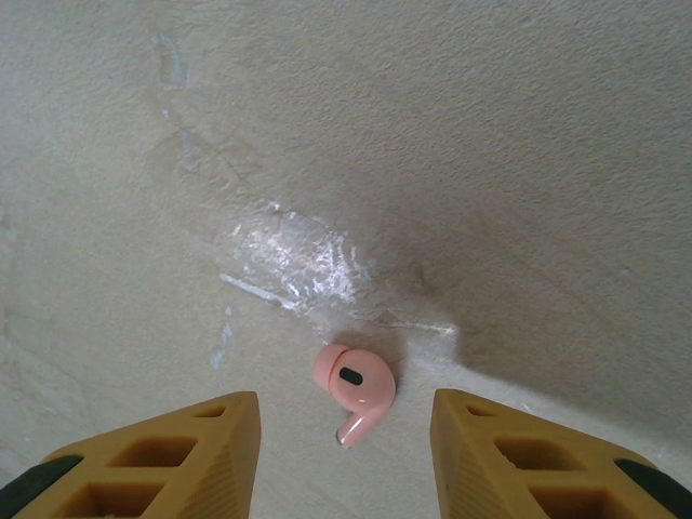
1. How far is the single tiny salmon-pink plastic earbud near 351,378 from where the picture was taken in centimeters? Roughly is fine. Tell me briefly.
About 10 centimeters.
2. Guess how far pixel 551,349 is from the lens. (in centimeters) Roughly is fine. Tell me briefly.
10 centimeters, roughly.
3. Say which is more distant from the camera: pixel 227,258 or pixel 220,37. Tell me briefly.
Pixel 227,258 is the more distant one.
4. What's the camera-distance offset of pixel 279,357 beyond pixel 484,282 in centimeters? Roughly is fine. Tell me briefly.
Roughly 3 centimeters farther from the camera.
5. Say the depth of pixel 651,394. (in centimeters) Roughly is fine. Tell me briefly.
9 centimeters or so.
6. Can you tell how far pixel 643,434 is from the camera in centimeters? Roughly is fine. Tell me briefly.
Maybe 9 centimeters.
